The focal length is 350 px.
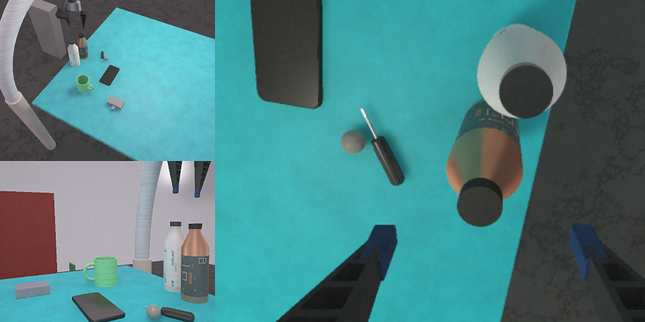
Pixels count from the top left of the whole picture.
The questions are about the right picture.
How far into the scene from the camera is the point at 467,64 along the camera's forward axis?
1.207ft

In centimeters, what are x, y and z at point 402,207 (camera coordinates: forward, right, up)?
(45.8, -3.2, -5.8)

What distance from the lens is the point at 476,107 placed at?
0.350 m

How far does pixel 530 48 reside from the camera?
0.681 ft

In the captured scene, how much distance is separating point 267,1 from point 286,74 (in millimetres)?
76

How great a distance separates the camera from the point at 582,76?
1.183 m

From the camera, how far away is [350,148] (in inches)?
16.00

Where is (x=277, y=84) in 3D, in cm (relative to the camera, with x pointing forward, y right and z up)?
(41.4, -16.7, 8.8)

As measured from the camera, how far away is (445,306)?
0.510 meters

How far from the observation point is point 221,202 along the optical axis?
1.674 ft

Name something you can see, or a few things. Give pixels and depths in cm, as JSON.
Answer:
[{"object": "screwdriver", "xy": [385, 155], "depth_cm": 41.3}, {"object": "bottle", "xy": [523, 79], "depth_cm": 18.2}, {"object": "ball", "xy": [353, 141], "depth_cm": 40.4}, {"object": "phone", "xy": [287, 29], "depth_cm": 38.6}]

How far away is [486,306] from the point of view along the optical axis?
497mm
